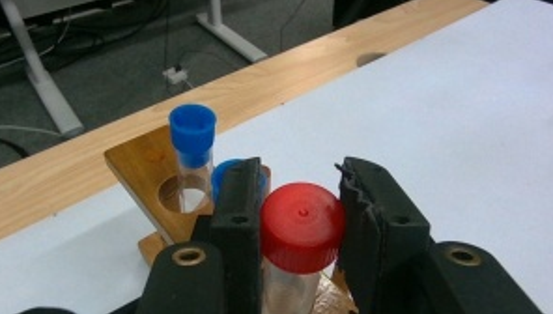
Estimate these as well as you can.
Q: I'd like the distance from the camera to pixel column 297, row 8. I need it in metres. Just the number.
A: 1.999
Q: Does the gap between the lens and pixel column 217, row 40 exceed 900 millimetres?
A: Yes
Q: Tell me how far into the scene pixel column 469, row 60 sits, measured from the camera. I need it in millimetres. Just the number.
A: 421
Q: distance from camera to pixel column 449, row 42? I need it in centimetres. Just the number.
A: 45.0
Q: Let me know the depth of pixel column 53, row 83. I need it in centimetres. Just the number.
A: 143.1
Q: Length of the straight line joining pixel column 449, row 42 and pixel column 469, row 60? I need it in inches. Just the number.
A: 1.6
